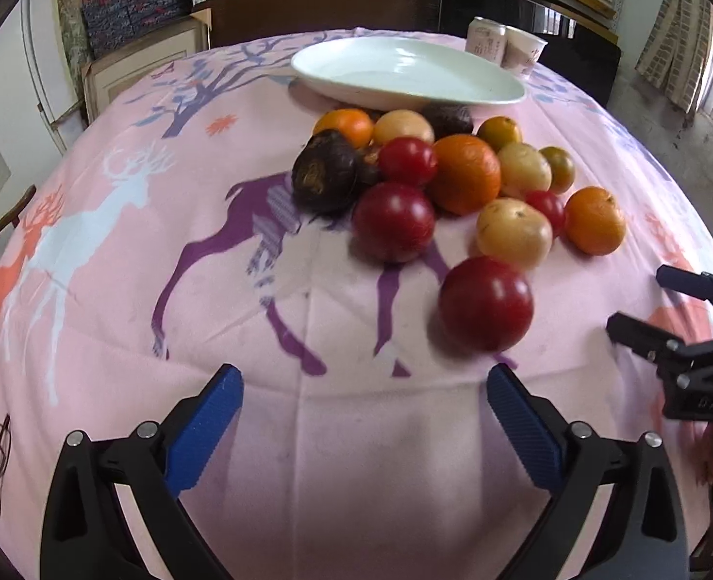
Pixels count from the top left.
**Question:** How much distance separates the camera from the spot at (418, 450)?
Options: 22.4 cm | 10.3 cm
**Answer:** 10.3 cm

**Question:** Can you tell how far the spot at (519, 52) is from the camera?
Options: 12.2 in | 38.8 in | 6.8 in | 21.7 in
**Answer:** 12.2 in

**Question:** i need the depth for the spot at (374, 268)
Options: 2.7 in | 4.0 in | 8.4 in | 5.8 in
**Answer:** 5.8 in

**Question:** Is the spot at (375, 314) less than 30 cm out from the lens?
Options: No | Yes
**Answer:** Yes

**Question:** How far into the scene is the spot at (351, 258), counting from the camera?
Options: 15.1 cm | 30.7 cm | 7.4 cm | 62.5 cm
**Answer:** 15.1 cm

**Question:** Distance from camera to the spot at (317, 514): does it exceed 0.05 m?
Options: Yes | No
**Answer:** Yes

